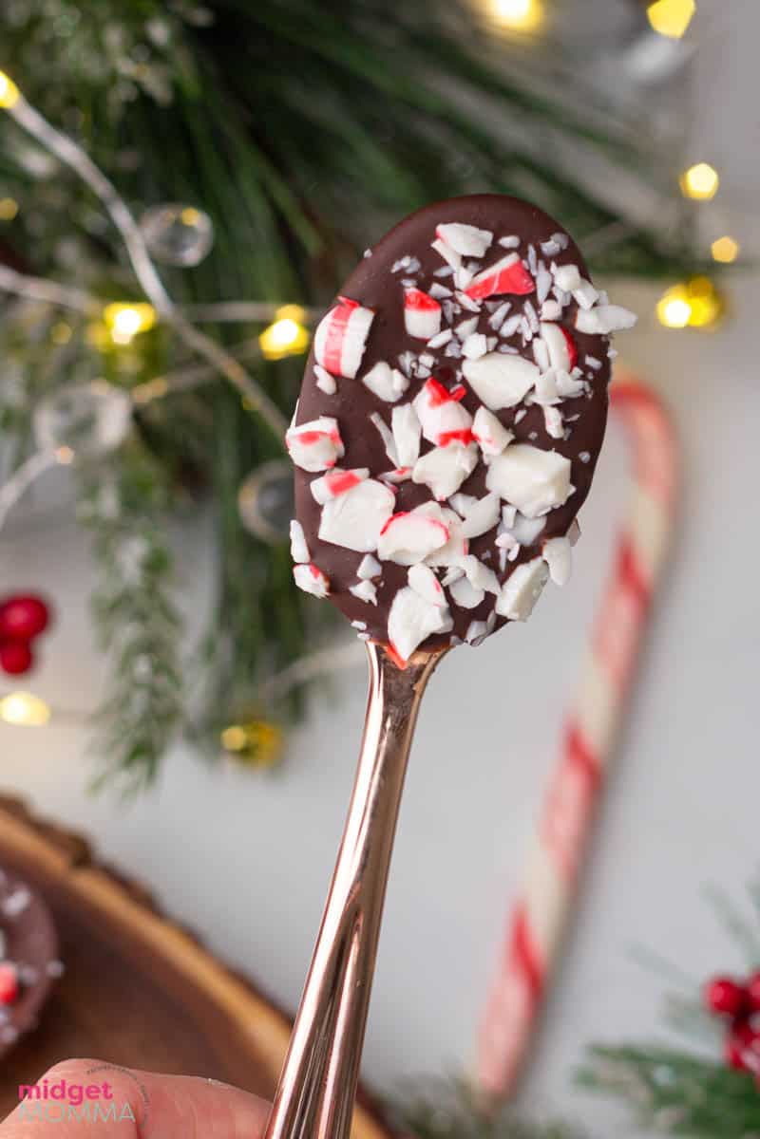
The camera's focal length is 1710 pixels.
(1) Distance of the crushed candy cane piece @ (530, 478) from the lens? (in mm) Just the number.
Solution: 198
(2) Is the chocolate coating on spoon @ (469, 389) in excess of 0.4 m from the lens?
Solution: No.
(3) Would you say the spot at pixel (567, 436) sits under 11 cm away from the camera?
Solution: No.
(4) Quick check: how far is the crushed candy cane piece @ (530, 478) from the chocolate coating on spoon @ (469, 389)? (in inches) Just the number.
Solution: 0.5
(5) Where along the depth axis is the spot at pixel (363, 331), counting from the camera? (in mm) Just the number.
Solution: 199
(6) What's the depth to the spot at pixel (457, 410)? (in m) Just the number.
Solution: 0.198
